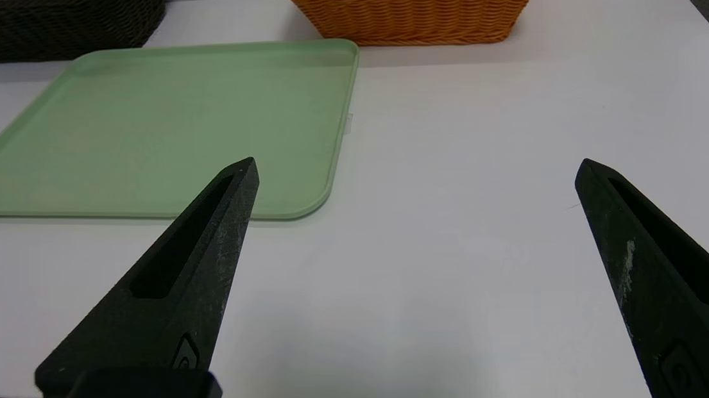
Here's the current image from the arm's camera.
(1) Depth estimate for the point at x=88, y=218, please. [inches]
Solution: 15.2
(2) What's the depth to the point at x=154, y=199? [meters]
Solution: 0.386
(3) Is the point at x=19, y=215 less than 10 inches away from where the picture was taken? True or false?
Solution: false
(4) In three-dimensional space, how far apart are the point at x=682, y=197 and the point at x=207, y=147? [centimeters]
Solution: 42.0
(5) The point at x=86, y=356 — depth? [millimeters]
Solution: 65
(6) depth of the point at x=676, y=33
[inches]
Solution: 17.4
